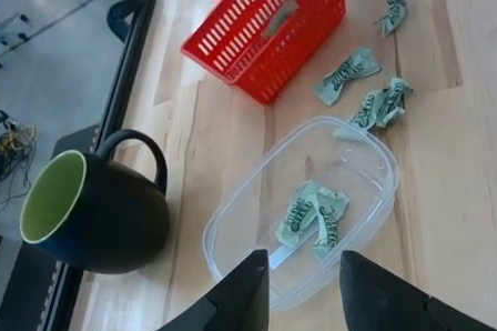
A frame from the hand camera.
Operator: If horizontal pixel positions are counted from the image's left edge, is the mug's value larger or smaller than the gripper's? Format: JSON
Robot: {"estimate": "smaller"}
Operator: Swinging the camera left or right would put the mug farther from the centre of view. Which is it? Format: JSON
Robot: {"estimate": "right"}
